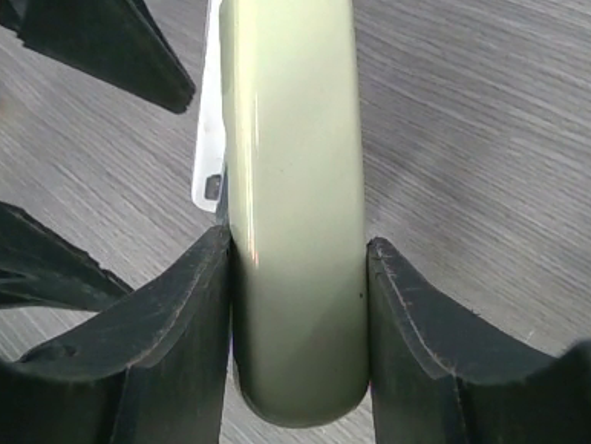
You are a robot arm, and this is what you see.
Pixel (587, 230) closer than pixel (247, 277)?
no
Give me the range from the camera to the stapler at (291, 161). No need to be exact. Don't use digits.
five inches
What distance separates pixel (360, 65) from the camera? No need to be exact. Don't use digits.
twelve inches
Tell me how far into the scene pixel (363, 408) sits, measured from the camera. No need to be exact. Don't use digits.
eleven inches
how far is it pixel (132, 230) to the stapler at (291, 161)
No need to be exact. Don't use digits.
nine inches
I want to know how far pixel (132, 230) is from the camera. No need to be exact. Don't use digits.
fourteen inches
